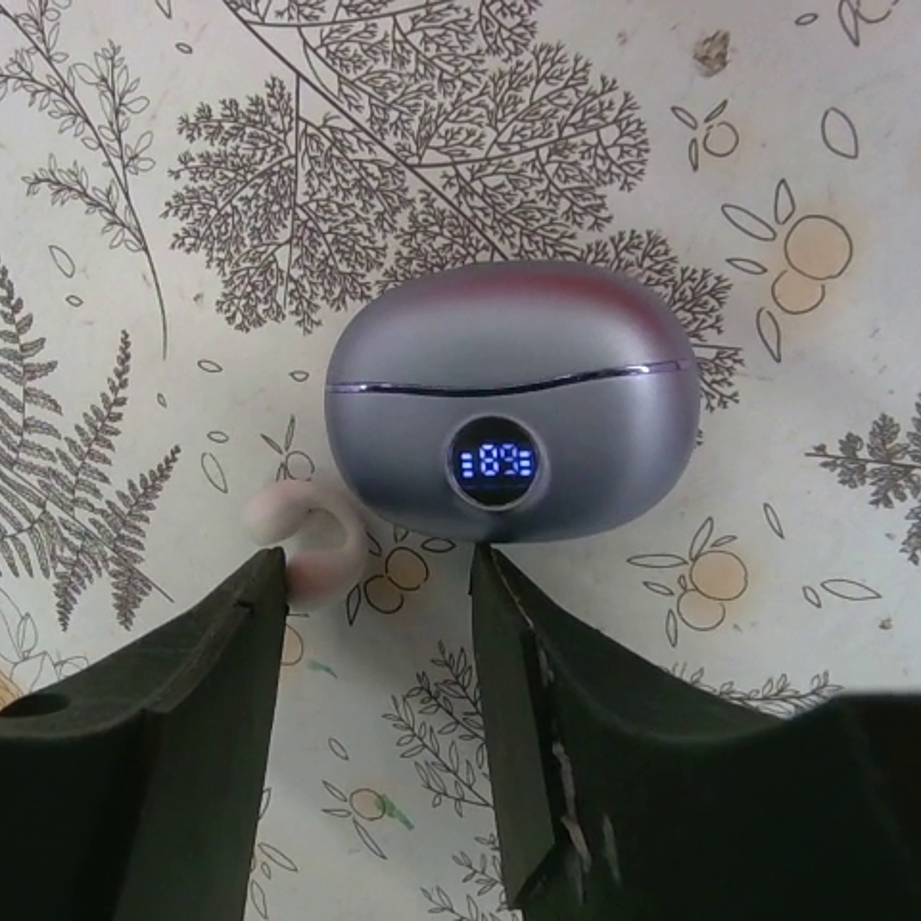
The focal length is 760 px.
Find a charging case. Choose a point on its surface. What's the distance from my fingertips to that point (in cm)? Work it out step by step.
Where the fingertips would meet: pixel (379, 566), depth ≈ 14.9 cm
Charging case: pixel (515, 401), depth ≈ 11.7 cm
Ahead = object depth - fingertip depth = 11.7 - 14.9 = -3.2 cm
Right of the fingertips ≈ 2.1 cm
Down from the fingertips ≈ -3.0 cm
Distance = √(ahead² + right² + down²) = √((-3.2)² + 2.1² + (-3.0)²) = 4.9 cm
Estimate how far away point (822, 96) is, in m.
0.122
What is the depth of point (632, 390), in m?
0.113
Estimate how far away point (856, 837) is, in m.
0.034
